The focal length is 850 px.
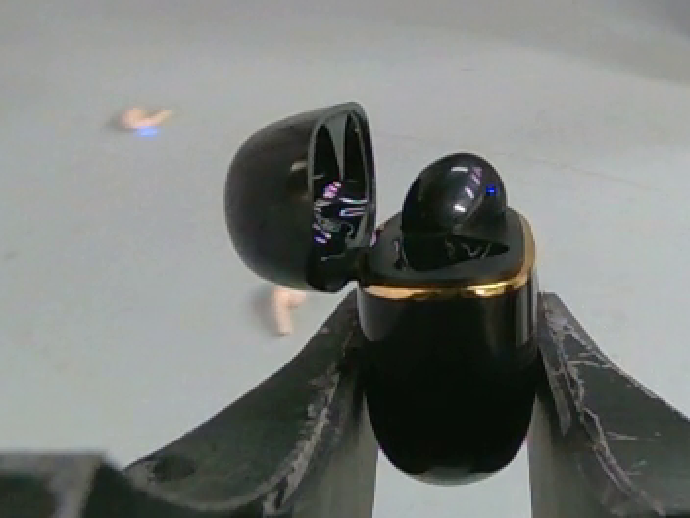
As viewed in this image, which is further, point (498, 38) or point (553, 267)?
point (498, 38)

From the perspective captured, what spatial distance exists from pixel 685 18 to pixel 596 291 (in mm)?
241

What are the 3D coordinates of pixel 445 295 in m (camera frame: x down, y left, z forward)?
(0.004, -0.012, 0.097)

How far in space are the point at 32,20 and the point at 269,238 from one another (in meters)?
0.600

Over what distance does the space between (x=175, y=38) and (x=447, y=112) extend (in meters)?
0.206

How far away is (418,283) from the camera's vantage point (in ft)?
0.321

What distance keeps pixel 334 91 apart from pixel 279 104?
38 mm

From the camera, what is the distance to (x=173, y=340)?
0.489 metres

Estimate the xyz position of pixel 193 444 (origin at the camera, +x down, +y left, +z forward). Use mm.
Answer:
(17, 14, 82)

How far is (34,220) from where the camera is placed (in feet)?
1.778

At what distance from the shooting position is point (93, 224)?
53.6 cm

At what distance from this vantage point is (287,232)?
0.103 meters

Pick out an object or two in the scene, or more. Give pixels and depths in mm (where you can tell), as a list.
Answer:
- seated black earbud [455,210]: 104 mm
- black charging case [449,391]

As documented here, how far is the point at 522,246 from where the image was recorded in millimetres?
104

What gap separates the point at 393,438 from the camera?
8.7 cm

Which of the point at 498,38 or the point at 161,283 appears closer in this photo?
the point at 161,283

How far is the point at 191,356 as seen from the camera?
1.581ft

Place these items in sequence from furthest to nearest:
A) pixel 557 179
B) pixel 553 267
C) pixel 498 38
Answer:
pixel 498 38 → pixel 557 179 → pixel 553 267
